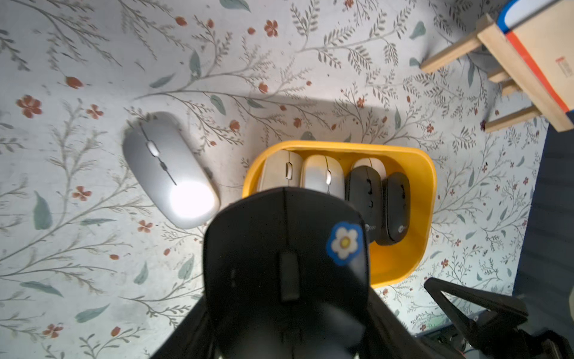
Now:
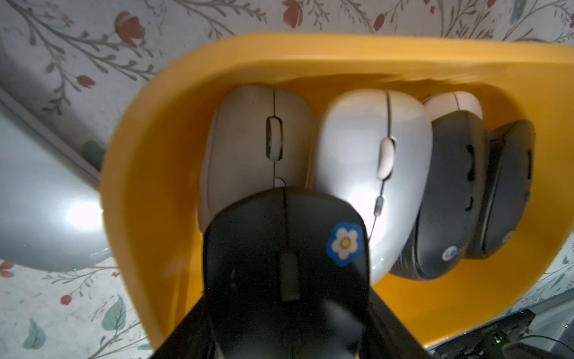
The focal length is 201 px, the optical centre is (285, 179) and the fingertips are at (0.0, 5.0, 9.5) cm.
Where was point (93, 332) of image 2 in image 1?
[171, 278]
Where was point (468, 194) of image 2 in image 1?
[370, 200]
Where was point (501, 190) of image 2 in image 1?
[389, 201]
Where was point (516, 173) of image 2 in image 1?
[396, 195]
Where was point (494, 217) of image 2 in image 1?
[388, 215]
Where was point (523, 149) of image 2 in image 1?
[397, 184]
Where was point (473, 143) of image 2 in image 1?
[369, 178]
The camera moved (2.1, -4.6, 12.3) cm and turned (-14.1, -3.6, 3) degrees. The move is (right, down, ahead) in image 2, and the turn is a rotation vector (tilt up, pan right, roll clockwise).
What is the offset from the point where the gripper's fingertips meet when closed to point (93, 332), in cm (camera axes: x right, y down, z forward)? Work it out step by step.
Same point in image 1: (171, 278)
Lens distortion: small
Corrected for the turn = (171, 278) rotated by (14.1, 3.6, -3) degrees = (199, 225)
Shift in y = 225 - 332 = -107 px
Pixels from centre = 225 - 179 = 46 px
Depth = (focal length * move down - pixels from centre * move ahead) / shift = (201 * (-4.6) - 46 * 12.3) / (-107) = (-924.6 - 565.8) / (-107) = -1490.4 / (-107) = 13.9 cm
Right of the camera ~ -13.4 cm
Down from the camera ~ 10.0 cm
Offset = (right, down, depth) - fingertips = (-13.4, 10.0, 13.9) - (0.0, 5.0, 9.5) = (-13.4, 5.0, 4.4) cm
Is that point where the fingertips would close? no
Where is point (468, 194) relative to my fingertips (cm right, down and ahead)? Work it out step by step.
Same point in image 1: (370, 200)
Lens distortion: small
Corrected for the turn = (370, 200) rotated by (14.1, 3.6, -3) degrees = (386, 145)
Shift in x = 386 - 468 = -82 px
Pixels from centre = 386 - 285 = 101 px
Depth = (focal length * move right - pixels from centre * move ahead) / shift = (201 * 2.1 - 101 * 12.3) / (-82) = (422.1 - 1242.3) / (-82) = -820.2 / (-82) = 10.0 cm
Right of the camera = (x - centre x) * depth / focal length = (468 - 285) * 10.0 / 201 = 9.1 cm
Down from the camera = (y - centre y) * depth / focal length = (194 - 179) * 10.0 / 201 = 0.7 cm
Offset = (right, down, depth) - fingertips = (9.1, 0.7, 10.0) - (0.0, 5.0, 9.5) = (9.1, -4.3, 0.5) cm
Is that point where the fingertips would close? no
